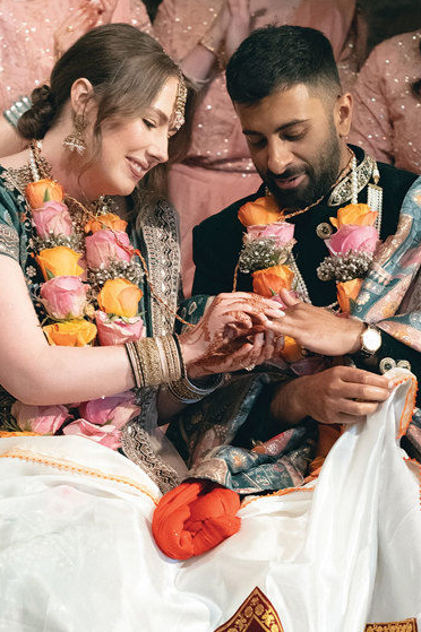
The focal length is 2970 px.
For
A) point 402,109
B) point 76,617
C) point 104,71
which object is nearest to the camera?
point 76,617

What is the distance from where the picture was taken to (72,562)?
5319 mm

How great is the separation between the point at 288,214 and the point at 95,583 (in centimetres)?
169

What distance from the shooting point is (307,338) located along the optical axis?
611 centimetres

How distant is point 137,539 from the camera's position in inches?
216

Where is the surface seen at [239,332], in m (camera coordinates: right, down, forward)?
(0.06, 0.03, 6.09)

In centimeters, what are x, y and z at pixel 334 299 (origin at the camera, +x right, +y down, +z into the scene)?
(28, -4, 674)

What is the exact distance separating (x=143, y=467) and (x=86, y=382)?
36 cm

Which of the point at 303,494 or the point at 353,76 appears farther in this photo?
the point at 353,76

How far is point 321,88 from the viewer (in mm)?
6616

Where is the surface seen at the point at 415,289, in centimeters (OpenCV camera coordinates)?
(46, -6, 660)

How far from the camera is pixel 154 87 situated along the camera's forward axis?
6.28 meters

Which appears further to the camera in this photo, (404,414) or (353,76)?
(353,76)

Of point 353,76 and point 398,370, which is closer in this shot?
point 398,370

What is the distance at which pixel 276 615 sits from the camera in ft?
17.7

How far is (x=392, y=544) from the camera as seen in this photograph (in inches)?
222

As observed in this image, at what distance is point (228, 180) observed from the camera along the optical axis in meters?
9.21

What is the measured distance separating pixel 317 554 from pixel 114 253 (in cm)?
102

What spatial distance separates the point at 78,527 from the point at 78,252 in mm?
996

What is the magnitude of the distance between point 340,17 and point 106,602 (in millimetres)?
4523

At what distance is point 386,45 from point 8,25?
118 centimetres

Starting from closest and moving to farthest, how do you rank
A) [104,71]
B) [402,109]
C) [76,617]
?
[76,617] → [104,71] → [402,109]

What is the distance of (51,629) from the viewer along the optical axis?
515cm
